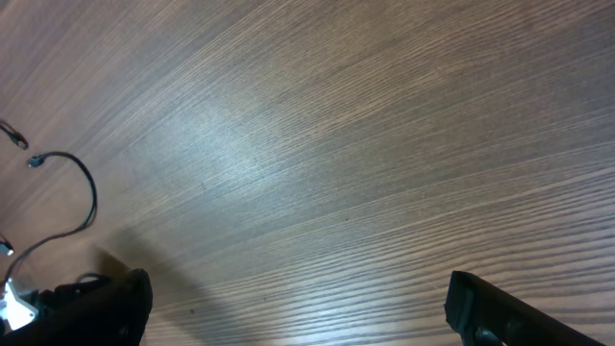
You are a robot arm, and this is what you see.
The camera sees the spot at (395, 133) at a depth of 30.4 cm.
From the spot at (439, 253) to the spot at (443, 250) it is 0.5 cm.
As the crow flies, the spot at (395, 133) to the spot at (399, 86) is 4.4 cm.
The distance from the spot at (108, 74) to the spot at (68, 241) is 30.9 cm.
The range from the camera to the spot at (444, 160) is 29.3 cm.
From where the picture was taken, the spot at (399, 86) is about 29.4 cm away.
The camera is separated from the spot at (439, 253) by 31.3 cm.
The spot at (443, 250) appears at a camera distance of 31.1 cm.
